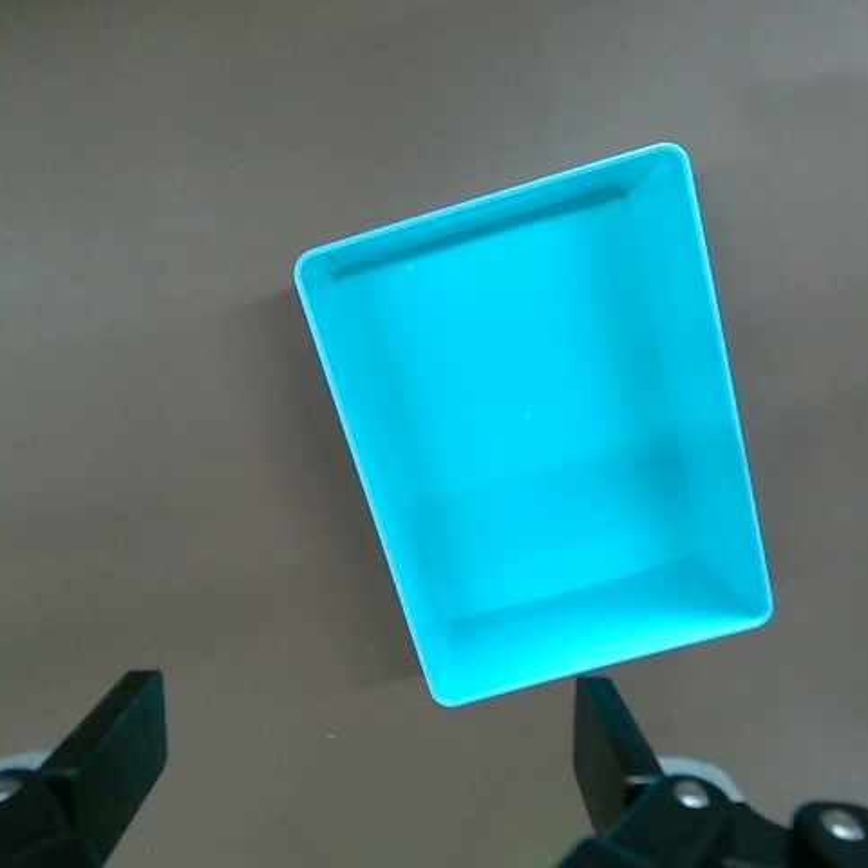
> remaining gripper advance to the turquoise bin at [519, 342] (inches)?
~14.7 inches
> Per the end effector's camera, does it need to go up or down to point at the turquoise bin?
up
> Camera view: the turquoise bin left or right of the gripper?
right
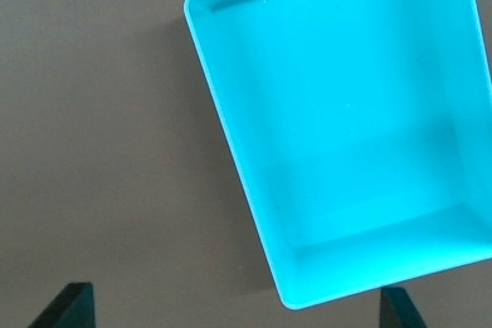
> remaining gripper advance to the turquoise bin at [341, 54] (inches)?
~14.6 inches
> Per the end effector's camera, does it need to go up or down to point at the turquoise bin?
up
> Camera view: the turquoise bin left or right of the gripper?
right
